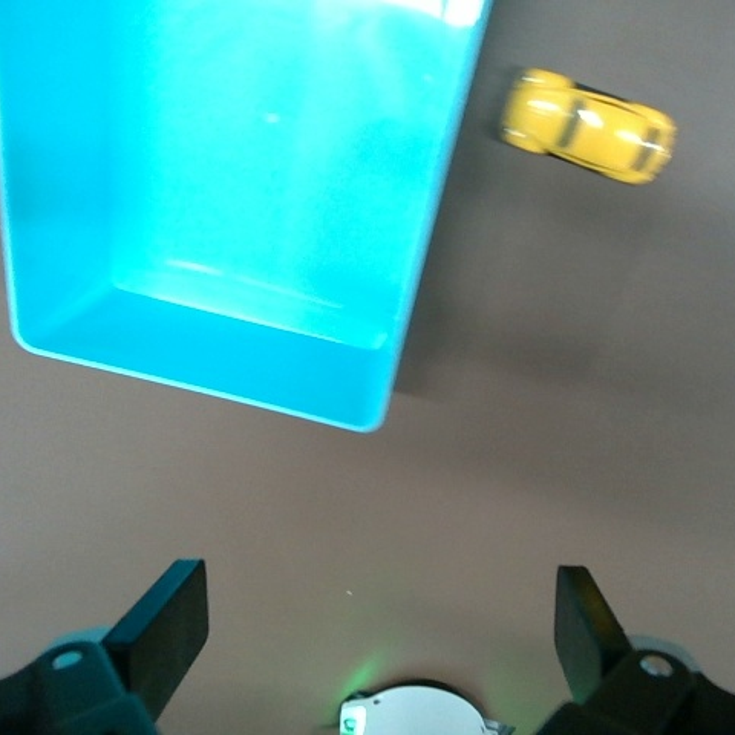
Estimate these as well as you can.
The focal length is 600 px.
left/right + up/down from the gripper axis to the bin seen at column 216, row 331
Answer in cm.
left by 14.3 and up by 6.9

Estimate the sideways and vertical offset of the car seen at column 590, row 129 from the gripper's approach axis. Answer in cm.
right by 11.5 and up by 19.4

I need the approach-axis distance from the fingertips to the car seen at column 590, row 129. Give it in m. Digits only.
0.216

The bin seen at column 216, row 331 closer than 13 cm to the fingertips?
no

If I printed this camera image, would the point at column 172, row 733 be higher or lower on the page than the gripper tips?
lower

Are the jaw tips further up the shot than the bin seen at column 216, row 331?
no

